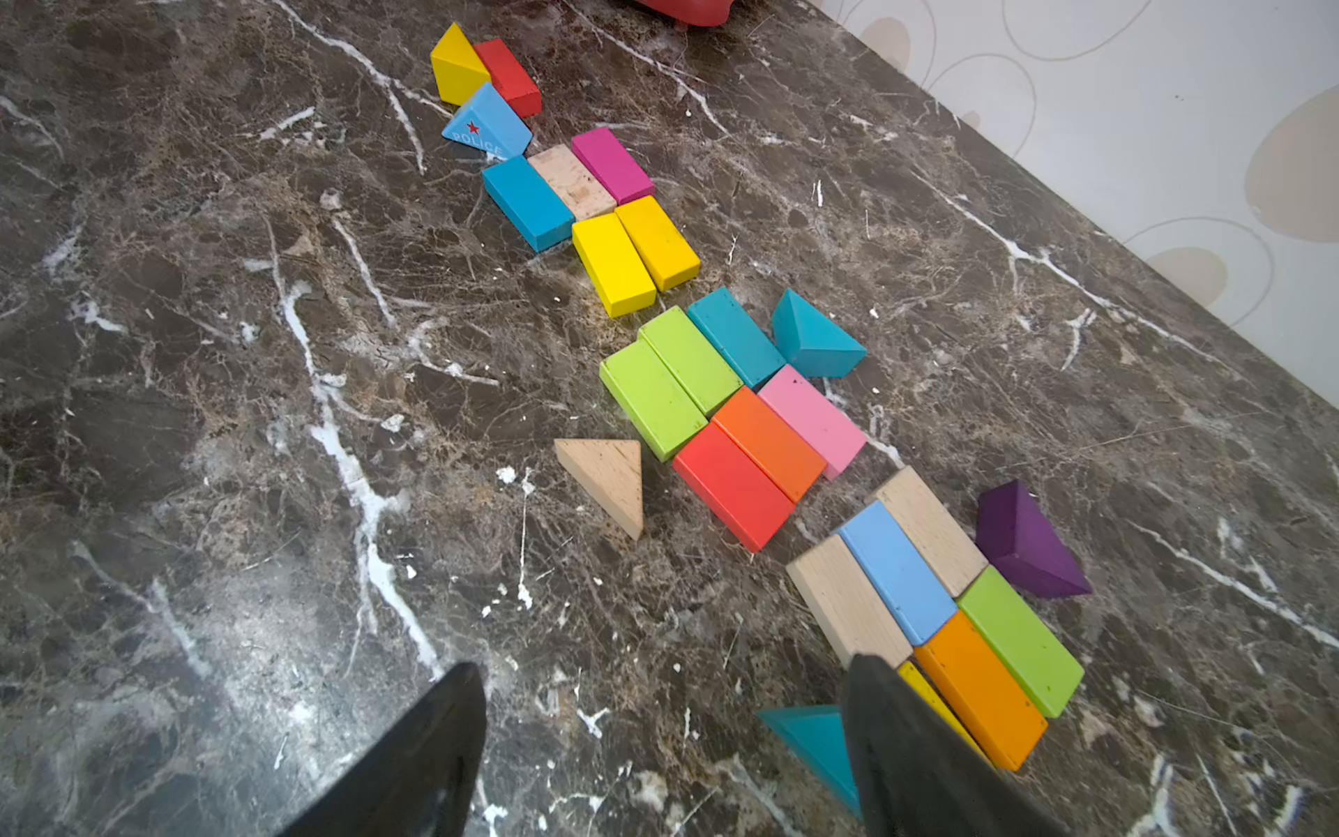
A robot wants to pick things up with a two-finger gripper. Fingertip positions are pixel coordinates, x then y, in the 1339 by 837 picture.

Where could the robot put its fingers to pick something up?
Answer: [[578, 518], [649, 446]]

